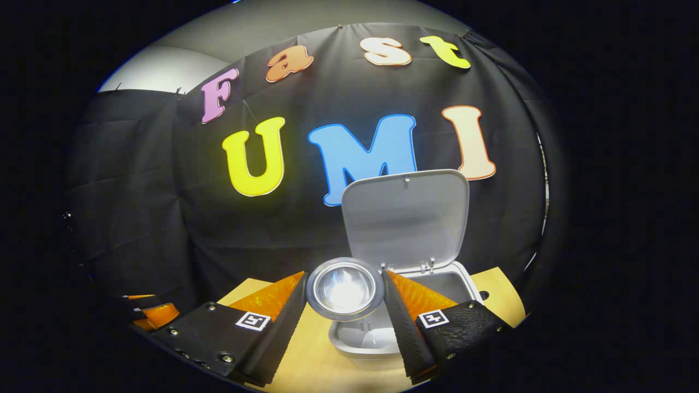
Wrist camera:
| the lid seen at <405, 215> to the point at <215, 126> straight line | 82.1 cm |
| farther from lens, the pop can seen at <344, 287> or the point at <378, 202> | the point at <378, 202> |
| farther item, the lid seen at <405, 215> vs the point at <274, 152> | the point at <274, 152> |
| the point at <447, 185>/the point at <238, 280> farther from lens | the point at <238, 280> |
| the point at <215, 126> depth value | 54.1 cm |
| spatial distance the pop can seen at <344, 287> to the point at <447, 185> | 20.4 cm |
